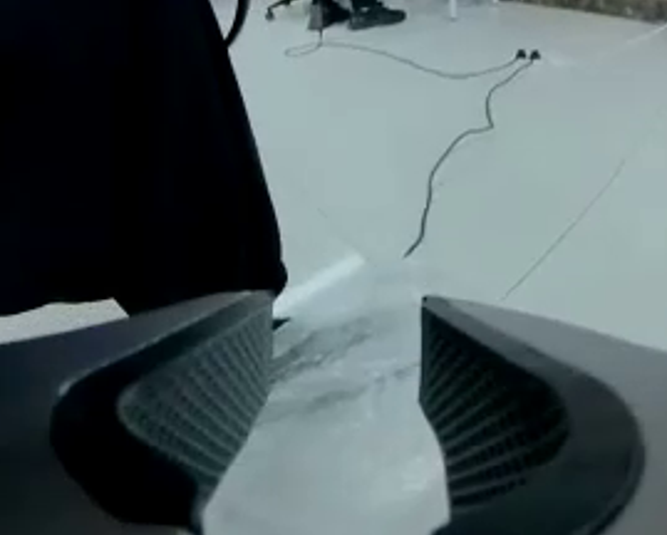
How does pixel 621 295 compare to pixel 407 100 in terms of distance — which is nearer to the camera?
pixel 621 295

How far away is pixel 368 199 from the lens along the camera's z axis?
69.5 centimetres

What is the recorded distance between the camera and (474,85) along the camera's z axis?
917 millimetres

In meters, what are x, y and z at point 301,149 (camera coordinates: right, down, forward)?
(-0.078, -0.272, 0.854)

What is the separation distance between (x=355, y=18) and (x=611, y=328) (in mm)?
1607

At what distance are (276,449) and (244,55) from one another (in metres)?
1.572

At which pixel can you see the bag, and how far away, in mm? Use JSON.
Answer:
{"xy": [340, 417], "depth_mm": 456}

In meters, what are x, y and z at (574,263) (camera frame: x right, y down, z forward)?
(0.349, 0.016, 0.512)

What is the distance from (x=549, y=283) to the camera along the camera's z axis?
50.4cm

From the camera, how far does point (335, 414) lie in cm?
45.9

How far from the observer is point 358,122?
0.891 metres

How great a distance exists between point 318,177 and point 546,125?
53.3 centimetres

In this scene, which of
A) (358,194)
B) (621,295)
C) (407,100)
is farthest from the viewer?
(407,100)

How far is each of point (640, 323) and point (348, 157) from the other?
615mm

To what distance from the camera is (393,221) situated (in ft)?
2.119

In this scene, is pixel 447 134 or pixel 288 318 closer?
pixel 288 318

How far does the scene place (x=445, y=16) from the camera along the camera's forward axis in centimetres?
142.1

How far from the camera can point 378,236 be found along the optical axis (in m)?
0.630
